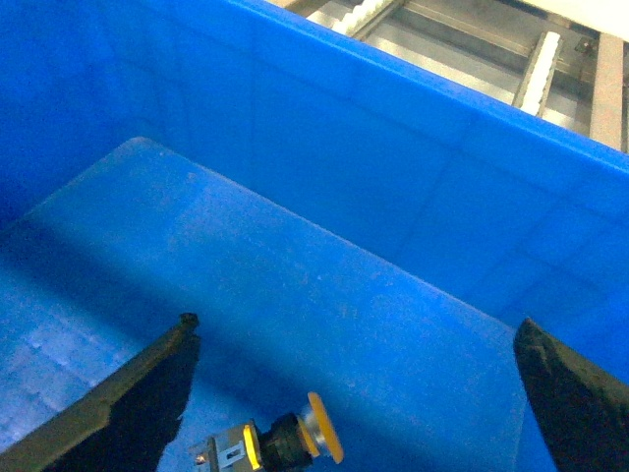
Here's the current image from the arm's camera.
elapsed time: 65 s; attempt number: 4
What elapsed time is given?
The elapsed time given is 65 s.
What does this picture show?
It shows the inside of a blue bin with a small black, yellow and orange object at the bottom, between two dark, blurry gripper fingers.
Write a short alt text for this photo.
A gripper reaches toward a small object in a blue bin.
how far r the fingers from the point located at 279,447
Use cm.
approximately 13.8 cm
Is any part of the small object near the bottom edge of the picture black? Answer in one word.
Yes
